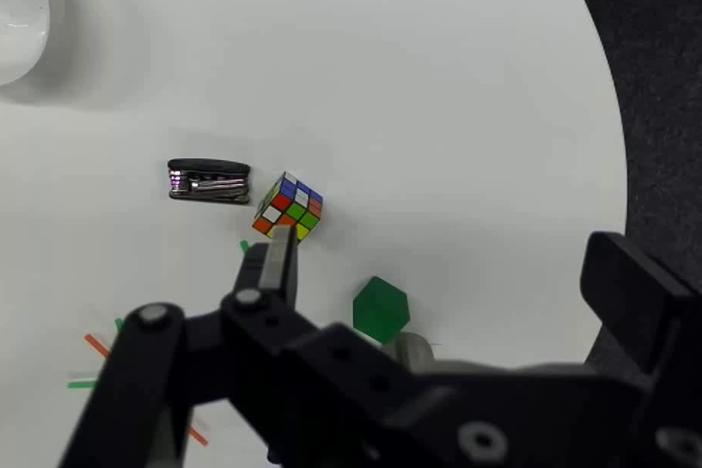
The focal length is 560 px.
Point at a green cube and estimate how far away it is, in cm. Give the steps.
Pixel: (382, 316)
Edges: (356, 295), (404, 326)
Apparent size = √((404 − 356)² + (326 − 295)²) = 57 px
Physical size ≈ 7.2 cm
Depth = focal length × physical size / apparent size = 560 × 7.2 / 57 = 70.7 cm
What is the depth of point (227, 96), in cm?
58.3
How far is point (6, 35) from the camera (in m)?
0.549
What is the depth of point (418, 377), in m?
0.086
